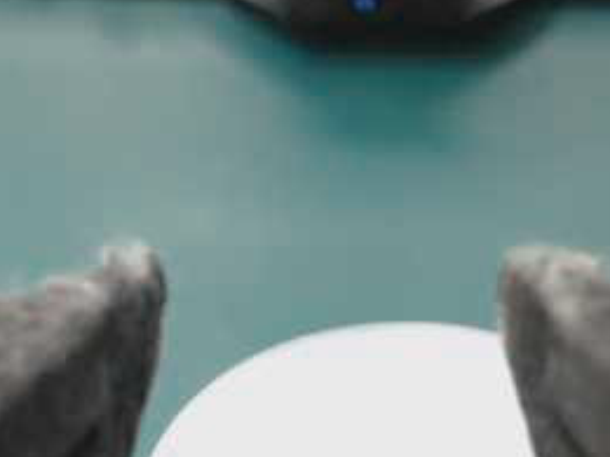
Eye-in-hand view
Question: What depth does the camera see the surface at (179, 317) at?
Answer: 0.574 m or so.

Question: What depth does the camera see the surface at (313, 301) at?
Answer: 0.581 m or so.

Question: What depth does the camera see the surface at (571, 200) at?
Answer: 0.634 m or so.

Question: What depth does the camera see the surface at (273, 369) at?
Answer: 0.474 m or so.

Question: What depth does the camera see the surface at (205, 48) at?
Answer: 0.750 m or so.

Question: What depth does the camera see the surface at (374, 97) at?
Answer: 0.709 m or so.

